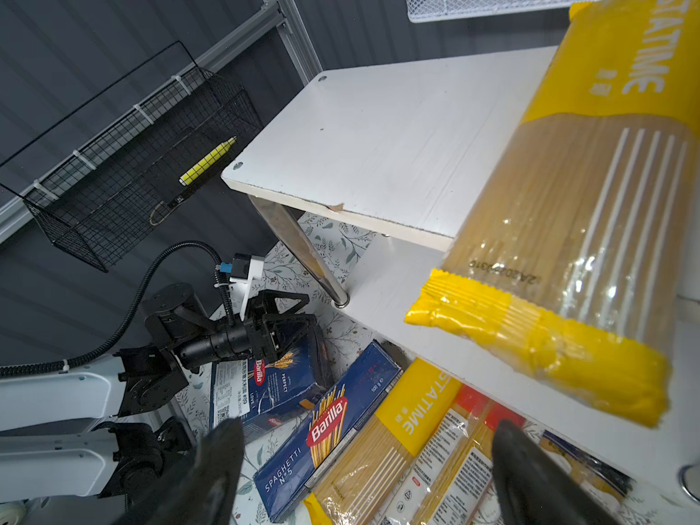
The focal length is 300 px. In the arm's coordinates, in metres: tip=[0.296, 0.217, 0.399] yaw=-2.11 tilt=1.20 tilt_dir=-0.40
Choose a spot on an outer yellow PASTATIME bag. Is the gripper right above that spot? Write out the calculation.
Outer yellow PASTATIME bag: pixel (552, 284)
Going straight down, the gripper lands at: (468, 508)
Offset right in the picture ~ 0.072 m
Offset up in the picture ~ 0.045 m
Picture right, in the arm's axes = (cos(yaw), sin(yaw)) = (cos(-2.11), sin(-2.11)) = (-0.513, -0.858)
Picture up, in the arm's axes = (-sin(yaw), cos(yaw)) = (0.858, -0.513)
Move = offset right * picture right + offset up * picture up = 0.072 * (-0.513, -0.858) + 0.045 * (0.858, -0.513) = (0.002, -0.085) m
New position = tip + move = (0.296, 0.217) + (0.002, -0.085) = (0.298, 0.132) m
Length of the move = sqrt(0.002**2 + (-0.085)**2) = 0.085 m
Lined up (within 0.02 m)? 0.085 >= 0.02, so no
